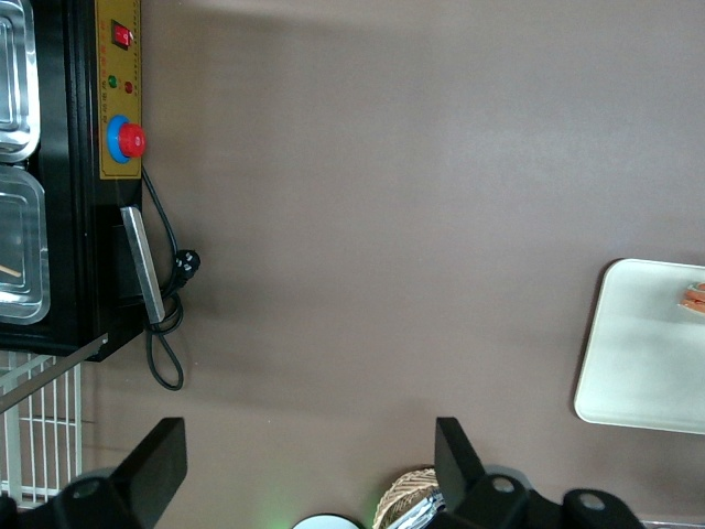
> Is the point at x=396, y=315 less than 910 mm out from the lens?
yes
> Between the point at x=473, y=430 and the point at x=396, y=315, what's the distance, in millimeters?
222 mm
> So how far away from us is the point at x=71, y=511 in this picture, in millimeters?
88 mm
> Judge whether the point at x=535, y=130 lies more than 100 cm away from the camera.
no
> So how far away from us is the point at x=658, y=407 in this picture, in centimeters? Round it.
64 cm
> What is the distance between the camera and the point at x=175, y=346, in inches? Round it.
26 in
